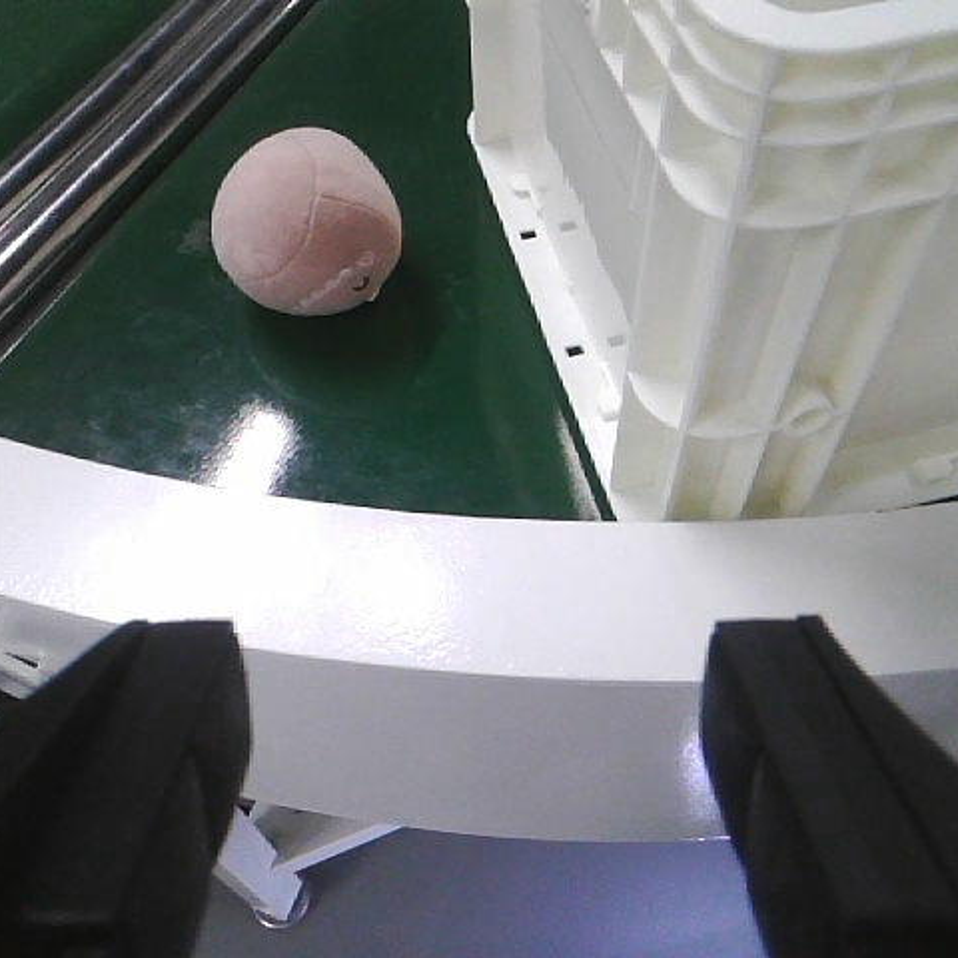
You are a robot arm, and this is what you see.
The breadth of the pink plush ball is about 8.2 cm.
The actual distance between the box @ 825,238 and the pink plush ball @ 306,220 is close to 22.7 cm.
The photo places the box at a depth of 25.5 cm.
